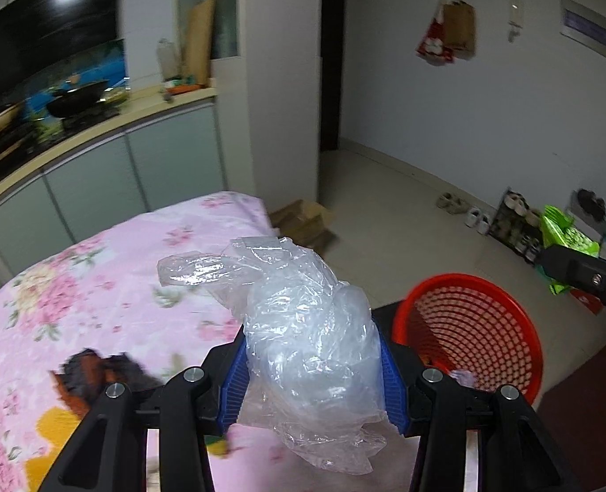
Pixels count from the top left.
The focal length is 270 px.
Measured from the camera, the dark wrapper near x=99, y=370 is 158 mm away.
For the floral-covered desk near x=103, y=282 versus the point at x=417, y=192, the deeper object is the point at x=417, y=192.
The distance separating the dark wrapper near x=99, y=370 and the floral-covered desk near x=103, y=282 is roughly 160 mm.
The point at x=181, y=185 is at a depth of 1071 mm.
Measured point to point, the point at x=384, y=96 and the point at x=417, y=192 are 808 mm apart.
From the camera, the point at x=287, y=119 is more distant than the point at x=351, y=329 by 833 mm.
Comparing the point at x=384, y=96 and the point at x=119, y=169, the smaller distance from the camera belongs to the point at x=119, y=169.
The distance between the lens and the point at x=406, y=80 is 1607 mm.
